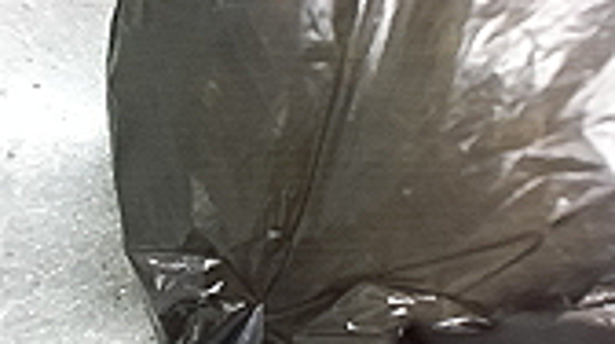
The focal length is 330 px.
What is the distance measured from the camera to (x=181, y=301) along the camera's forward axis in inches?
5.42

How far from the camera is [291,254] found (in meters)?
0.12

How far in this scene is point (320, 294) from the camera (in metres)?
0.12

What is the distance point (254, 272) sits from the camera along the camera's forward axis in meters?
0.13

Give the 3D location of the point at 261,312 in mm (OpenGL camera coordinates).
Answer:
(-15, -47, -110)

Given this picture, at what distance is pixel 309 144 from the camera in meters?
0.12

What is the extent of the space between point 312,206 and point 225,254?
4.0 centimetres

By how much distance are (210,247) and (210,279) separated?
14mm

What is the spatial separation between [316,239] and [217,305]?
49 mm

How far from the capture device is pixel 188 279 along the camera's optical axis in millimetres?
136

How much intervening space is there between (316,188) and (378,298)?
0.153ft

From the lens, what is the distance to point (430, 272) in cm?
12.1

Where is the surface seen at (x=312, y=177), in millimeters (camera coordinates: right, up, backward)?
(2, -2, -121)

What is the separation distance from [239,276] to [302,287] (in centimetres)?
2.5

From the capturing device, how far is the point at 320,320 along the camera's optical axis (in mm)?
126

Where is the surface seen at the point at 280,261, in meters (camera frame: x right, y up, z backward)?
(-0.010, -0.034, -0.124)

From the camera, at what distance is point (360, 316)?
0.405 feet
